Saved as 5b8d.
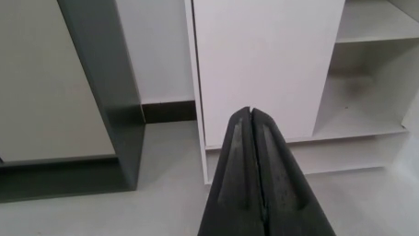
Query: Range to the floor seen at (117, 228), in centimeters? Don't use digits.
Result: Sixty-two centimetres
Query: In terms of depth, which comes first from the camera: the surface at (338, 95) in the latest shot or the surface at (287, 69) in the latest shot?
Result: The surface at (287, 69) in the latest shot
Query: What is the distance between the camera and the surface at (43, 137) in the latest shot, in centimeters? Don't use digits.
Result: Fifty-seven centimetres
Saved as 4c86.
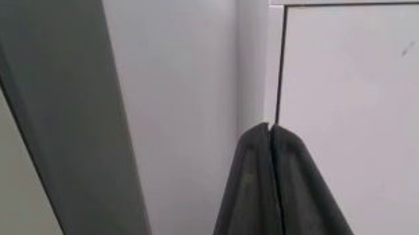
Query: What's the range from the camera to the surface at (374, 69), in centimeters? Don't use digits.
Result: Twenty-eight centimetres
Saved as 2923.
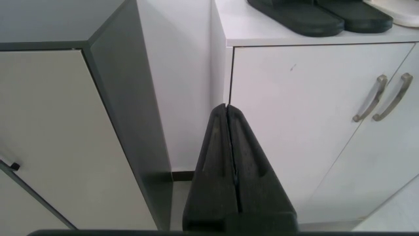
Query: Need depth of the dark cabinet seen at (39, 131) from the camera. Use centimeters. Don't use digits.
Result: Thirty-three centimetres
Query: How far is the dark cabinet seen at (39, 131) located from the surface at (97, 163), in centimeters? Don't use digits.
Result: Eleven centimetres
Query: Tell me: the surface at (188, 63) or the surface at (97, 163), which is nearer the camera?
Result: The surface at (97, 163)
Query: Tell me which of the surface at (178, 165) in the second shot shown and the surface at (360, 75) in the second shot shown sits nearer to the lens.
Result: The surface at (360, 75) in the second shot shown
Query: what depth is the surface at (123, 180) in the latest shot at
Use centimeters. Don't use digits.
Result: Forty-three centimetres
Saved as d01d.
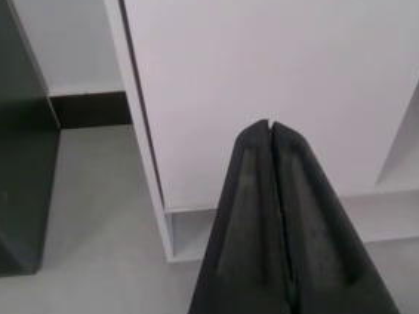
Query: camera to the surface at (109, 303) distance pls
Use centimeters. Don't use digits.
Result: Fifty-eight centimetres
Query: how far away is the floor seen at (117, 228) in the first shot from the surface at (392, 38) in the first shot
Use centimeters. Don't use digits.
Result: Sixty-six centimetres
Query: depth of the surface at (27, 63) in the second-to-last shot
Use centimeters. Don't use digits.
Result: Twenty-five centimetres
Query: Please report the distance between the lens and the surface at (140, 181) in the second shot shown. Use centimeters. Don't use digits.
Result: Sixty-nine centimetres
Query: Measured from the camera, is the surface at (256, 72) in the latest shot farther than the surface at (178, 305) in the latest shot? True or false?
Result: False
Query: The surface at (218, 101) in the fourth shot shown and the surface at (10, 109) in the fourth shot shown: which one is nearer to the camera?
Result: The surface at (218, 101) in the fourth shot shown
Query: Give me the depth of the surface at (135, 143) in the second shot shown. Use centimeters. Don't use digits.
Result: Sixty-four centimetres
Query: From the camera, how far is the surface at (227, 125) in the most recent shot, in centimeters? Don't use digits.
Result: Forty-one centimetres
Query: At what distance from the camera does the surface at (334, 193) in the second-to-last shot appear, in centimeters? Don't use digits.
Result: Fifty-three centimetres
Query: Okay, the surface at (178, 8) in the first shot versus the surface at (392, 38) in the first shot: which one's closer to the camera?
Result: The surface at (392, 38) in the first shot
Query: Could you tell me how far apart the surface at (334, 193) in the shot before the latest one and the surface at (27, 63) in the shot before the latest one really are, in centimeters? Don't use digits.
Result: Sixty-six centimetres
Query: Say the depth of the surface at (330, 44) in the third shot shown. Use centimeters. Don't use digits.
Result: Twenty-five centimetres
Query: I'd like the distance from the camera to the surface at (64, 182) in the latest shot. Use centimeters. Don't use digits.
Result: Sixty-eight centimetres
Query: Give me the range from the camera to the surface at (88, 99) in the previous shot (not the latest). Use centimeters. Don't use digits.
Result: Thirty centimetres
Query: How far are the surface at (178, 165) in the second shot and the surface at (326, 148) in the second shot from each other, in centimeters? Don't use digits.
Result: Thirty-eight centimetres
